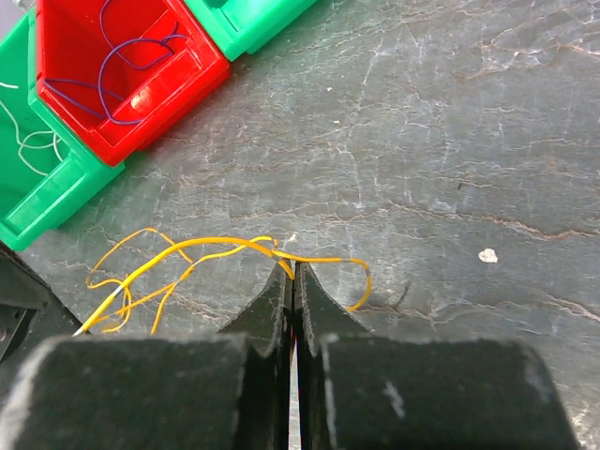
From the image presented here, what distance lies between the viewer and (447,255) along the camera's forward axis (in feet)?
0.532

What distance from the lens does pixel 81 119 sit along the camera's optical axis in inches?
10.13

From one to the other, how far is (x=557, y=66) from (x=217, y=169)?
0.197 meters

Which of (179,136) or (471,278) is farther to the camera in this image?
(179,136)

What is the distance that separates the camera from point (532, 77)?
168 millimetres

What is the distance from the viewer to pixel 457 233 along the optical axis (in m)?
0.163

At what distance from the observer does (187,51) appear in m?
0.239

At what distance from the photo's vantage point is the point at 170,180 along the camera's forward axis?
10.84 inches

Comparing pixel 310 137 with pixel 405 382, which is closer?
pixel 405 382

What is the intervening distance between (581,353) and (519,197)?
64mm

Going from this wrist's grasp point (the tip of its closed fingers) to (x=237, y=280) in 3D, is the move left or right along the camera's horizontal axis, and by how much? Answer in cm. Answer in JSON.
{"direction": "left", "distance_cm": 3.3}

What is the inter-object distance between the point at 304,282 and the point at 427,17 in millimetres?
178

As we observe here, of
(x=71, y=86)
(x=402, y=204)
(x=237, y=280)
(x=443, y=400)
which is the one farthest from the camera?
(x=71, y=86)

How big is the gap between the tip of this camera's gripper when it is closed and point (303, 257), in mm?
48

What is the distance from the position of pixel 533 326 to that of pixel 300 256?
0.361ft

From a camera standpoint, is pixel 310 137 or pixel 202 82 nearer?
pixel 310 137

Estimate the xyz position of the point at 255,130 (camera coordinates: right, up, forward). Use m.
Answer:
(-0.029, 0.064, 0.247)

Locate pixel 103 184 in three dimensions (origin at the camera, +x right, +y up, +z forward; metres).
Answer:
(-0.161, 0.034, 0.301)

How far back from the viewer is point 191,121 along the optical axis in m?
0.285

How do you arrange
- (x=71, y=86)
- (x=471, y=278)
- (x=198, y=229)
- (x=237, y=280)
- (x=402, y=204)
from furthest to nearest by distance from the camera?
(x=71, y=86) > (x=198, y=229) > (x=237, y=280) > (x=402, y=204) > (x=471, y=278)

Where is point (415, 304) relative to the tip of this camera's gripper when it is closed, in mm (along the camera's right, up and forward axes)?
(54, -17, 13)

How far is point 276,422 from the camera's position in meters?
0.062

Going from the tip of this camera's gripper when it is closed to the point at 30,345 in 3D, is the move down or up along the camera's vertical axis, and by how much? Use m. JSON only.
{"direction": "down", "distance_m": 0.080}

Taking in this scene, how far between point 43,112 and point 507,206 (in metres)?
0.294

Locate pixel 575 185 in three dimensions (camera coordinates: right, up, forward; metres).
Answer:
(0.112, 0.016, 0.146)

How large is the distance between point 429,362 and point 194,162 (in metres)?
0.257

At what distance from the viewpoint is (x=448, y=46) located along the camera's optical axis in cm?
19.4
